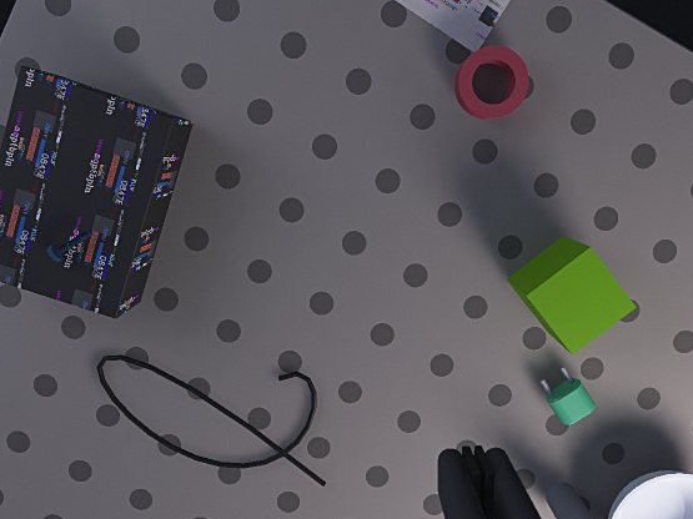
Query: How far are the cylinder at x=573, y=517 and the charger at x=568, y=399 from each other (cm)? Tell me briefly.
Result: My estimate is 8.9 centimetres.
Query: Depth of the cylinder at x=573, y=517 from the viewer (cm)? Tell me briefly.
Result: Looks like 46.3 centimetres.
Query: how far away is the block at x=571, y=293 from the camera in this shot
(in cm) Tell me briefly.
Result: Approximately 42.1 centimetres.
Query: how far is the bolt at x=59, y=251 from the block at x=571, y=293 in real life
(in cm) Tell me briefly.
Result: About 35.8 centimetres, straight-line.
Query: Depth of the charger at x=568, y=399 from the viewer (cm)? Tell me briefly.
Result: Approximately 47.4 centimetres.
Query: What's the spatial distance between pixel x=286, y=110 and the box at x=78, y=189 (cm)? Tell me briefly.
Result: Around 15.9 centimetres, point to point.
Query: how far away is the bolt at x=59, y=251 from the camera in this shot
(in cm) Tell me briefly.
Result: 41.5 centimetres, roughly.
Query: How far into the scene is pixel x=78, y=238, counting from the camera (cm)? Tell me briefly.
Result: Close to 41.4 centimetres.
